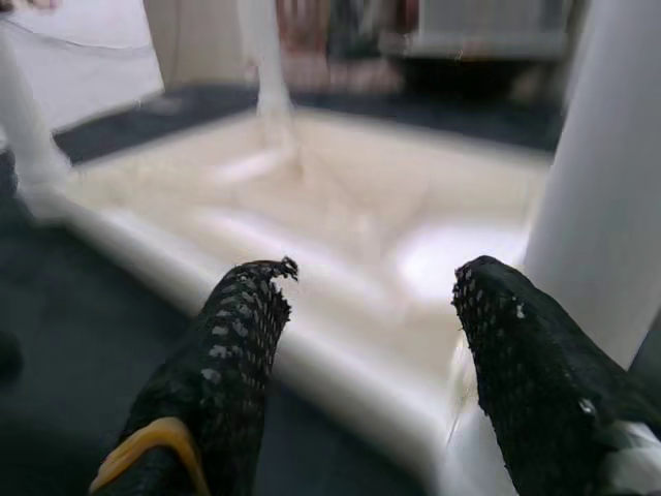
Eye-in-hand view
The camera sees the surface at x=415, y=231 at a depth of 30.9 centimetres.
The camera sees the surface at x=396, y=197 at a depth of 34.8 centimetres.
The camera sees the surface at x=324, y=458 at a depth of 18.2 centimetres.
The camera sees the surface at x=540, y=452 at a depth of 6.2 centimetres.
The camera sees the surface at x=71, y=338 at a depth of 25.0 centimetres.
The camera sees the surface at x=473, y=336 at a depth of 8.8 centimetres.
